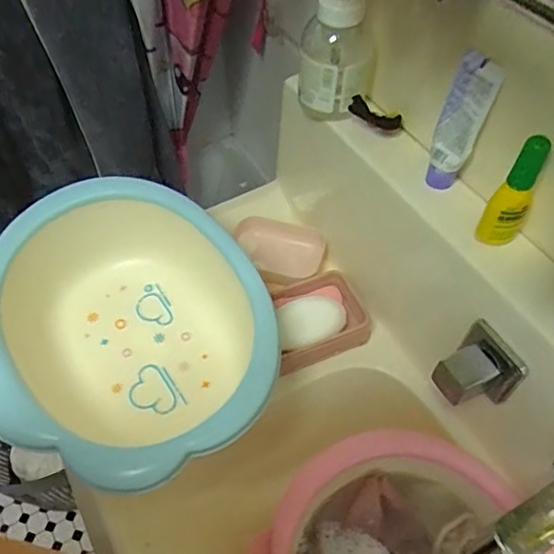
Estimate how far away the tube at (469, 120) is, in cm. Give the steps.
Edge pixels: (488, 58), (433, 189)
Physical size ≈ 12.0 cm
Size in the image = √((488 - 433)² + (189 - 58)²) = 142 px
Focal length ≈ 550 px
Depth = focal length · physical size / size in the image = 550 · 12.0 / 142 = 46.5 cm
